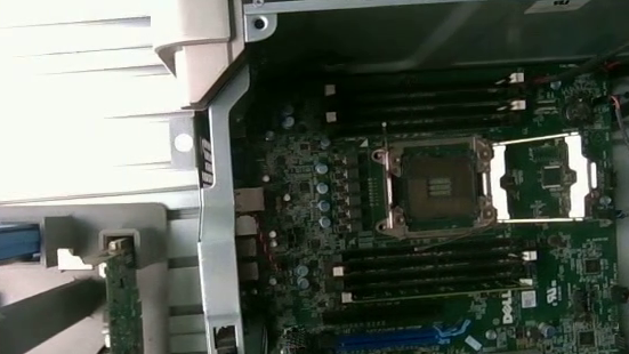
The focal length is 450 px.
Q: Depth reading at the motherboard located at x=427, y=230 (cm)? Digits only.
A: 35.2
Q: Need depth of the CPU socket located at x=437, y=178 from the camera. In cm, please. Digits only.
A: 35.1
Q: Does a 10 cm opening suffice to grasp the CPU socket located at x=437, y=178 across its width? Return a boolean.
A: True
